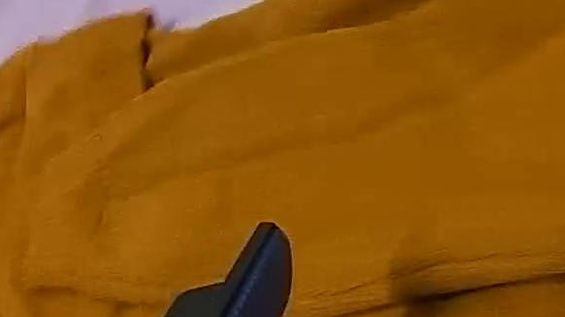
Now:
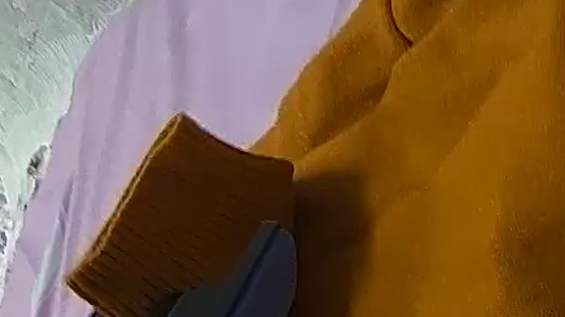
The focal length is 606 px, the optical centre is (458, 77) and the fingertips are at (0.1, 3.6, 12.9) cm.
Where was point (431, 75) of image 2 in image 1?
out of view
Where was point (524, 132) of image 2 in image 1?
out of view
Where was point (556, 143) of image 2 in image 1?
out of view
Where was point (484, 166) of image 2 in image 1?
[541, 96]
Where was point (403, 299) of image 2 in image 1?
[412, 212]
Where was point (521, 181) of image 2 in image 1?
out of view
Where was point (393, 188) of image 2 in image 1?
[414, 96]
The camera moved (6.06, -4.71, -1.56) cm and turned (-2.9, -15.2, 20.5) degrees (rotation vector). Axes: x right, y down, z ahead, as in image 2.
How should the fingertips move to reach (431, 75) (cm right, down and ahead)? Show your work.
Same point in image 1: out of view, so can't triangulate
Estimated depth ≈ 20.3 cm
Right of the camera = (x − centre x) × depth ÷ focal length = (431 − 458) × 20.3 ÷ 606 = -0.9 cm
Down from the camera = (y − centre y) × depth ÷ focal length = (75 − 77) × 20.3 ÷ 606 = -0.1 cm
From the fingertips = (right, down, depth) − fingertips = (-0.9, -0.1, 20.3) − (0.1, 3.6, 12.9) = (-1.0, -3.7, 7.4) cm
If I closed now, would that point be between the fingertips? no
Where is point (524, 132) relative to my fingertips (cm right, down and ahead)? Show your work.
Same point in image 1: out of view, so can't triangulate
Estimated depth ≈ 17.0 cm
Right of the camera = (x − centre x) × depth ÷ focal length = (524 − 458) × 17.0 ÷ 606 = 1.9 cm
Down from the camera = (y − centre y) × depth ÷ focal length = (132 − 77) × 17.0 ÷ 606 = 1.5 cm
From the fingertips = (right, down, depth) − fingertips = (1.9, 1.5, 17.0) − (0.1, 3.6, 12.9) = (1.8, -2.1, 4.1) cm
If I closed now, would that point be between the fingertips? no
